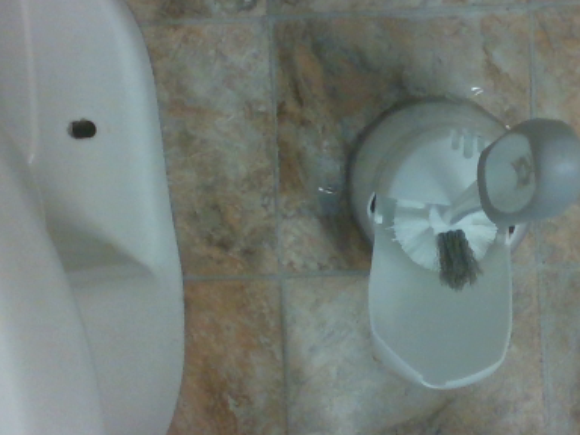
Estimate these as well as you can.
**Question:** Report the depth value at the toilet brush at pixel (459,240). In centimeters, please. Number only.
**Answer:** 60.7

